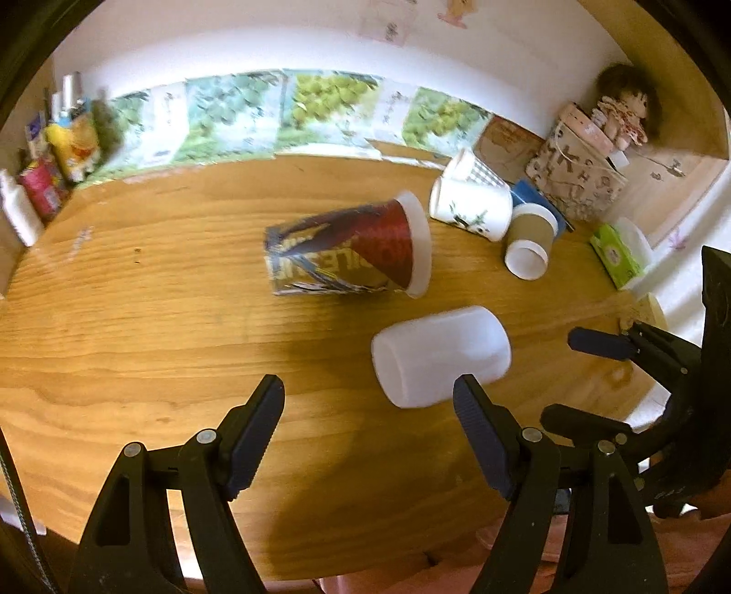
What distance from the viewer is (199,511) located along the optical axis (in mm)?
42

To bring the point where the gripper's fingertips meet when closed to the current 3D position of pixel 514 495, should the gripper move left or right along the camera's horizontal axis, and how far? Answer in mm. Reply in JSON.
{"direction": "right", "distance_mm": 38}

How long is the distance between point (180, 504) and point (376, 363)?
18.4 centimetres

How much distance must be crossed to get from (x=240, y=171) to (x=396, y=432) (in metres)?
0.329

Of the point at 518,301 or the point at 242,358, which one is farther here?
the point at 518,301

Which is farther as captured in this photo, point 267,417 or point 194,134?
point 194,134

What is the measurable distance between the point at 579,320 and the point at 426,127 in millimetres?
400

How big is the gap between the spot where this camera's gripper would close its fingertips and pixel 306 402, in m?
0.080

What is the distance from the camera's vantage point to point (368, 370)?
213 mm

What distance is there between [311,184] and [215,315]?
0.624 feet

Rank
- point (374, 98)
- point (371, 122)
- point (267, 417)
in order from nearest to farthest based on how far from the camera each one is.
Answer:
point (267, 417) → point (374, 98) → point (371, 122)

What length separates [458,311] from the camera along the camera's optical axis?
20.3cm

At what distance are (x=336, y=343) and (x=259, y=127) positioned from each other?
362mm

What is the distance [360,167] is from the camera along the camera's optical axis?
13.50 inches

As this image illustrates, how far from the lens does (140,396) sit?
0.504ft

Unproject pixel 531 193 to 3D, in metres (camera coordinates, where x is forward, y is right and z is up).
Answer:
(0.326, 0.234, 0.159)

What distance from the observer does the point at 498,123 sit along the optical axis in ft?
1.334

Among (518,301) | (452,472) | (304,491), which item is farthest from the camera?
(518,301)

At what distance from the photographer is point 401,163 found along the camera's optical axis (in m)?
0.375

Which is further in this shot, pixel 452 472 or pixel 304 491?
pixel 452 472

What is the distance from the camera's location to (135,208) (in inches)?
9.10

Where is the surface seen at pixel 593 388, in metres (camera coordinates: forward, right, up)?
(0.261, 0.292, -0.106)

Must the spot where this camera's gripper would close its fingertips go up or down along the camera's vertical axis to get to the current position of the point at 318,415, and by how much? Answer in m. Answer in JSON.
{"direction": "down", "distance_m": 0.043}

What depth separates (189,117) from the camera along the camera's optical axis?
0.296m

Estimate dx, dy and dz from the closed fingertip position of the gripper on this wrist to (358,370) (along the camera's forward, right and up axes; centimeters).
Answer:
(8.1, -0.6, -1.5)

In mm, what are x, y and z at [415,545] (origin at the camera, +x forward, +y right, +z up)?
(149, 37, -178)

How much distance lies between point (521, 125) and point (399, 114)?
257 mm
